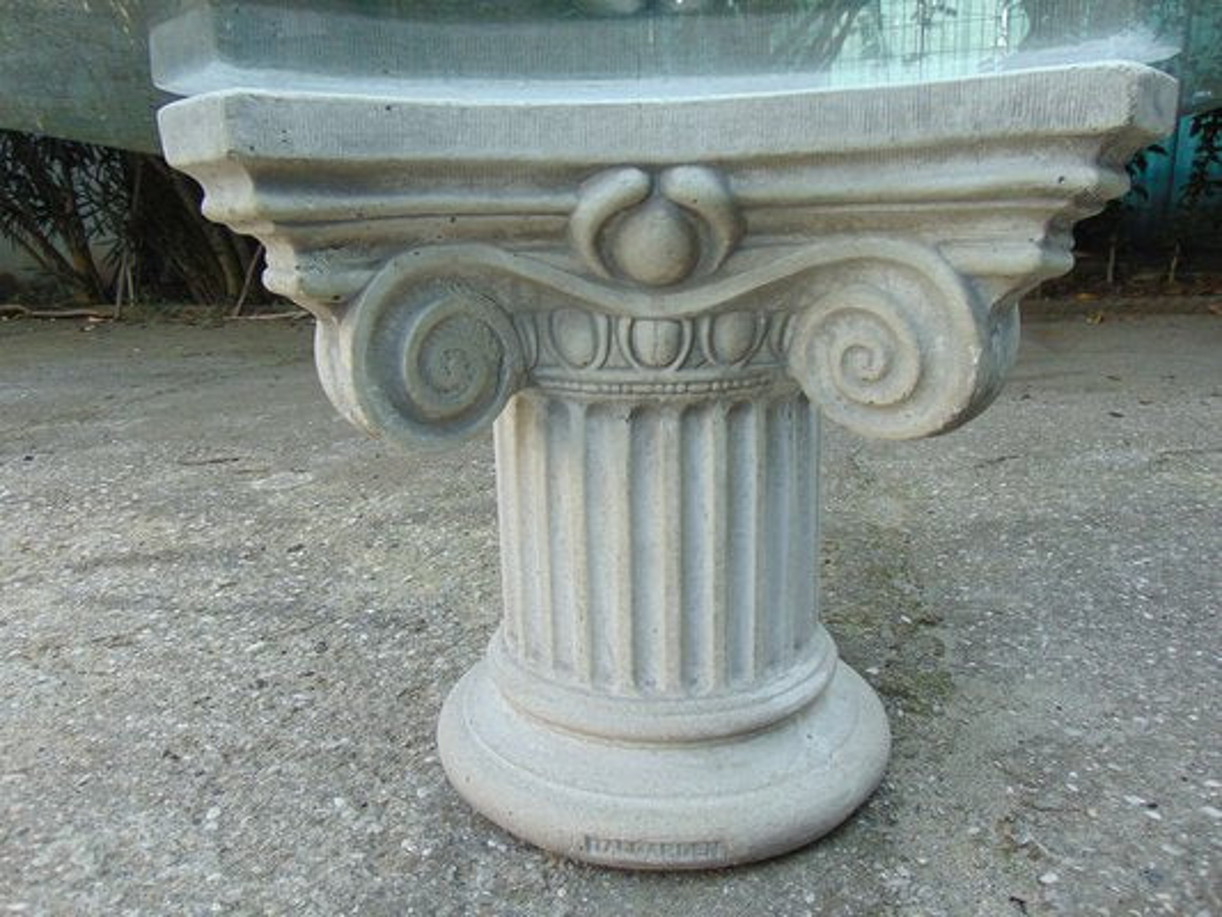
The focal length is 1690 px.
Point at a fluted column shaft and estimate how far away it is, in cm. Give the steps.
Pixel: (659, 560)
Edges: (654, 400), (668, 734)
Size in pixels = sqrt((668 - 654)^2 + (734 - 400)^2) = 334 px
True size: about 31.1 cm
Distance from the camera = focal length * true size / size in pixels = 1690 * 31.1 / 334 = 157.4 cm
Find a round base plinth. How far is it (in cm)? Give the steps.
Pixel: (668, 778)
Edges: (448, 773), (879, 778)
Size in pixels = sqrt((879 - 448)^2 + (778 - 773)^2) = 431 px
True size: about 39.9 cm
Distance from the camera = focal length * true size / size in pixels = 1690 * 39.9 / 431 = 156.5 cm
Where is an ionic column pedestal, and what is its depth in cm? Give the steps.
Pixel: (663, 379)
Edges: (649, 867), (670, 83)
Size in pixels = sqrt((670 - 649)^2 + (867 - 83)^2) = 784 px
True size: about 67.1 cm
Distance from the camera = focal length * true size / size in pixels = 1690 * 67.1 / 784 = 144.6 cm
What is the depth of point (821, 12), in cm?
152.7
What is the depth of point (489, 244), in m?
1.439
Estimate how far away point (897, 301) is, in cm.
141.1
